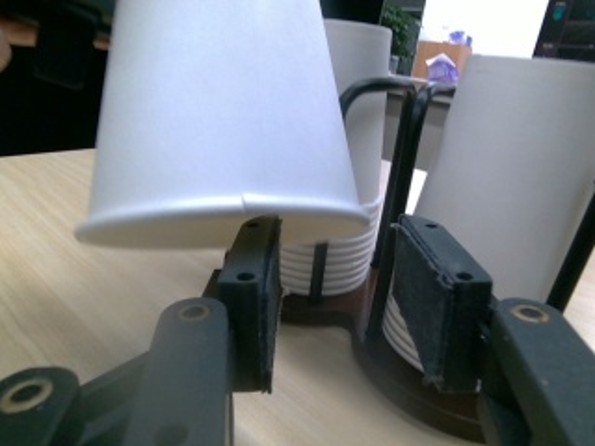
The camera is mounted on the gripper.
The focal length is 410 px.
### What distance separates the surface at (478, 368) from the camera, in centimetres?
Approx. 7.5 cm.

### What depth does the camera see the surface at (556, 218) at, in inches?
Approx. 5.7 in.

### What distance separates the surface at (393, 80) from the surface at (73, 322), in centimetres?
Approx. 19.4 cm.

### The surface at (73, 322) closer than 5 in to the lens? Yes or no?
No.

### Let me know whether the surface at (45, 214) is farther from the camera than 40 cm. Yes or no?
No.

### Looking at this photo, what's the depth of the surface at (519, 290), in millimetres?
Approx. 152 mm.

